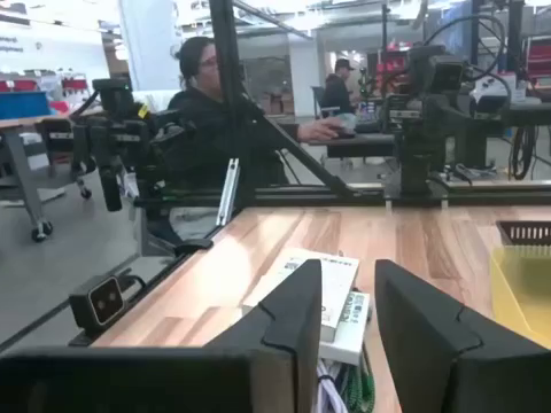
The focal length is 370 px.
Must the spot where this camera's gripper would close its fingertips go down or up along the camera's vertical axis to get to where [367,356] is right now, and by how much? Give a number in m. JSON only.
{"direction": "down", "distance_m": 0.119}

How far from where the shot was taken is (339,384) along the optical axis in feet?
0.995

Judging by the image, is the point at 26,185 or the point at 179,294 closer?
the point at 179,294

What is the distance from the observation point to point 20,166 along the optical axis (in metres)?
3.434

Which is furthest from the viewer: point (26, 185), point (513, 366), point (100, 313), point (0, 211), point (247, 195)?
point (0, 211)

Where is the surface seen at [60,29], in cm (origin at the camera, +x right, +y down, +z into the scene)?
(-259.4, -215.3, 479.0)

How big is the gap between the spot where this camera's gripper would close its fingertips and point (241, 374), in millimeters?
76

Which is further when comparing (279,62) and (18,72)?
(18,72)

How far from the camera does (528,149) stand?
50.39 inches

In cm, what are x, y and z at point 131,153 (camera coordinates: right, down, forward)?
(-29.5, -11.0, 80.3)

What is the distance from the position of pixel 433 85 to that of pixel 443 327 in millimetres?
561

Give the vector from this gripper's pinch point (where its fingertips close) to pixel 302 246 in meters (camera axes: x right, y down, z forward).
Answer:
(0.023, 0.045, 0.493)

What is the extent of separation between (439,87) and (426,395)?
1.862 ft

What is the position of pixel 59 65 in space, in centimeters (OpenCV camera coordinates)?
(-263.3, -172.4, 483.9)

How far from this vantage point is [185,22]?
4.378m

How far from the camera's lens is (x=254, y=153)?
2.692ft

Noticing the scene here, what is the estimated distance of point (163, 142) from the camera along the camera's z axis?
87.2cm

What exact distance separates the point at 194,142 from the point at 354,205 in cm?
39.3

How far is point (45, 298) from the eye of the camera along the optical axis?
2265 mm

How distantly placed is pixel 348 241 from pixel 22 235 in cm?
357.4

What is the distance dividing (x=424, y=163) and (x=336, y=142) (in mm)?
539

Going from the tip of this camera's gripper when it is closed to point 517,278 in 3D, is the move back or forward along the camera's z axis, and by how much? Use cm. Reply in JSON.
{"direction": "forward", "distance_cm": 26.9}

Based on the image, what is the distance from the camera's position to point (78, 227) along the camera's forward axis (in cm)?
344.6

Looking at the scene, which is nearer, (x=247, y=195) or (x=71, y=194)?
(x=247, y=195)

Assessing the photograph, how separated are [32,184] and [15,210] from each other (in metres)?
0.957

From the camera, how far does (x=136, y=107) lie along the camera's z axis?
79.3cm

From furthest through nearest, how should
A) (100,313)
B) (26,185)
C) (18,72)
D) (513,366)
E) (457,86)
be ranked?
(18,72) > (26,185) > (457,86) > (100,313) > (513,366)
